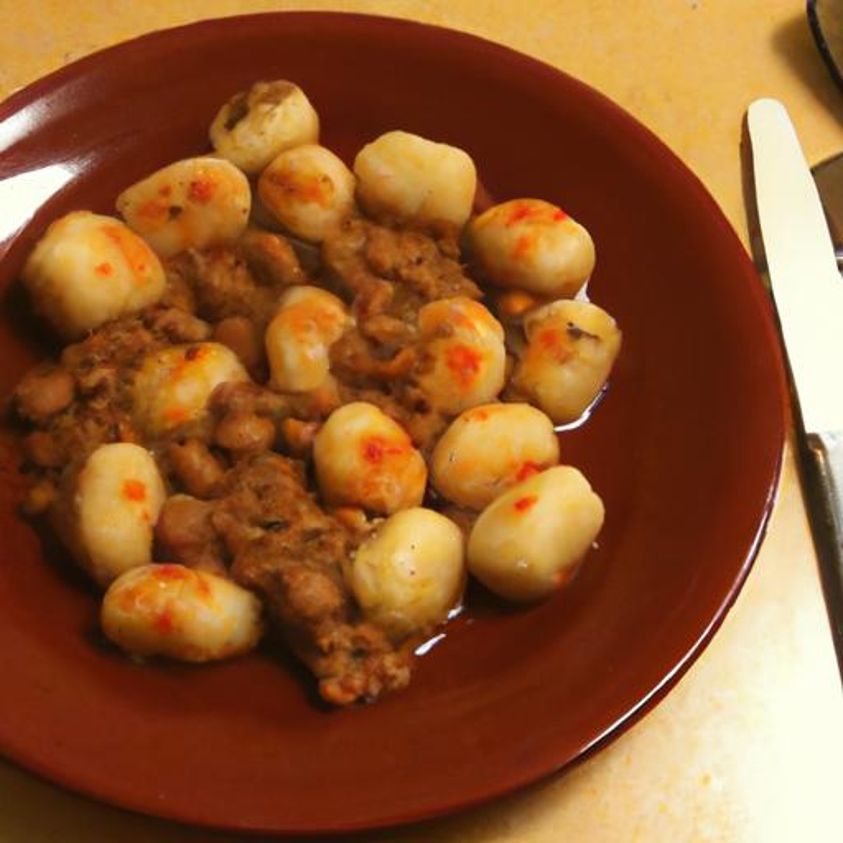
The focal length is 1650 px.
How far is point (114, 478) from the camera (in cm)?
52.1
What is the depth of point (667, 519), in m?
0.54
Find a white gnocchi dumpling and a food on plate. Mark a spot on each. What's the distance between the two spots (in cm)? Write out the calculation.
White gnocchi dumpling: pixel (180, 614), depth ~ 49.5 cm
Food on plate: pixel (312, 397), depth ~ 55.4 cm
Difference across the image ~ 7.5 cm
Depth difference = 55.4 - 49.5 = 5.9 cm
Distance = sqrt(difference across the image**2 + depth difference**2) = sqrt(7.5**2 + 5.9**2) = 9.5 cm
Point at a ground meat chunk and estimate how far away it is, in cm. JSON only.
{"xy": [305, 578], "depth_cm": 50.4}
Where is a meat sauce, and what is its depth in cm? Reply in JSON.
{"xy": [260, 427], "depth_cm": 54.1}
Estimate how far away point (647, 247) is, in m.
0.60
